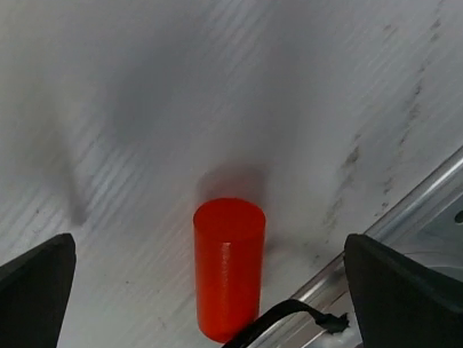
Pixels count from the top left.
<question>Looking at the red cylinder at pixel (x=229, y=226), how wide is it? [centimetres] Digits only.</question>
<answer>2.1</answer>
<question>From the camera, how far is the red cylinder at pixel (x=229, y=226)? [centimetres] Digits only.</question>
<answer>13.7</answer>
